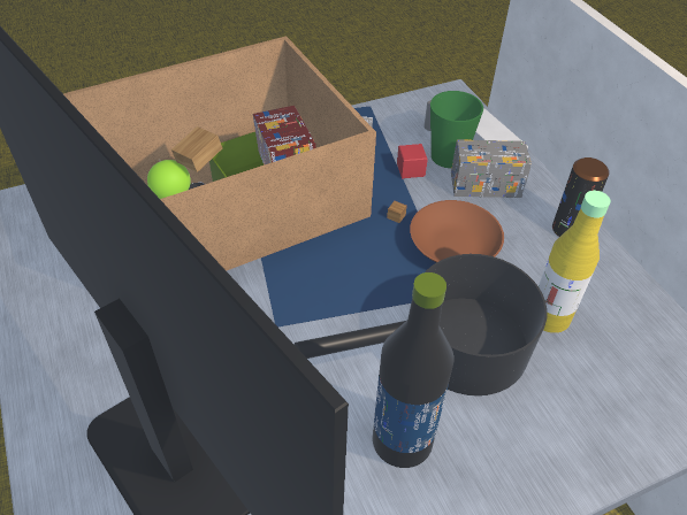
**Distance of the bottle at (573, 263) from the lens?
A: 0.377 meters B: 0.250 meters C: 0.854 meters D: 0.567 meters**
C

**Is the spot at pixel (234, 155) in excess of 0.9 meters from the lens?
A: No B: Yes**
B

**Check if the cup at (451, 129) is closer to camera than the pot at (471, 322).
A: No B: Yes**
A

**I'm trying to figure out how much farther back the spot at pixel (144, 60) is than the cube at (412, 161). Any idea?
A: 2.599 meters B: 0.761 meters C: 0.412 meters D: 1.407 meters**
D

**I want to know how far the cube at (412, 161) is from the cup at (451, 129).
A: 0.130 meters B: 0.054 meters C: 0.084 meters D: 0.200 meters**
C

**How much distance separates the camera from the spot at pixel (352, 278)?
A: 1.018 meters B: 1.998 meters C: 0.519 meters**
A

